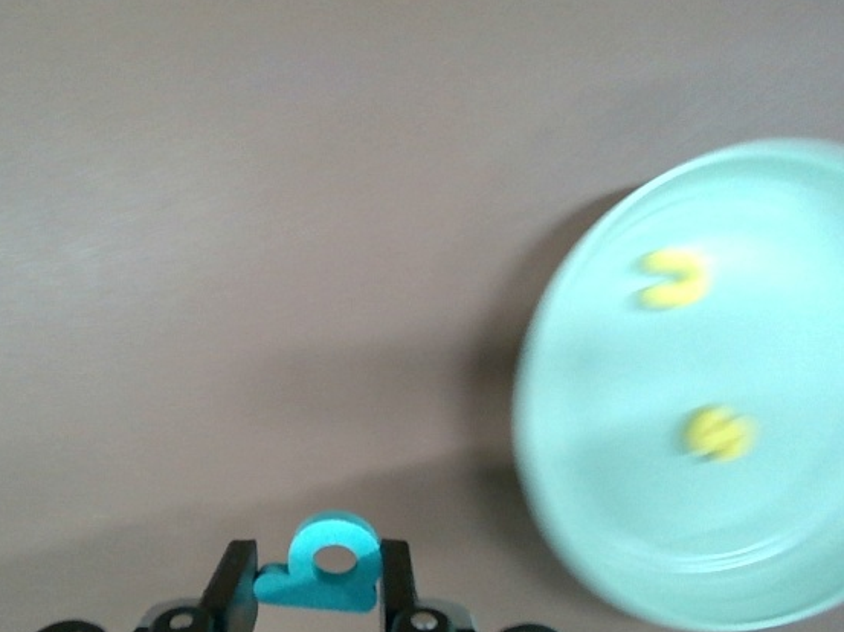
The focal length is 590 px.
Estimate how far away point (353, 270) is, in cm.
24.0
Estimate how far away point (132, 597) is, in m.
0.246
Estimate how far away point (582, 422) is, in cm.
24.9
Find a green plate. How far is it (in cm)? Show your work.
Position in the image: (679, 405)
Edge pixels: (679, 167), (679, 626)
Size in the image = 626 − 167 = 459 px
True size ≈ 18.9 cm
Distance from the camera = focal length × true size ÷ size in the image = 590 × 18.9 ÷ 459 = 24.3 cm
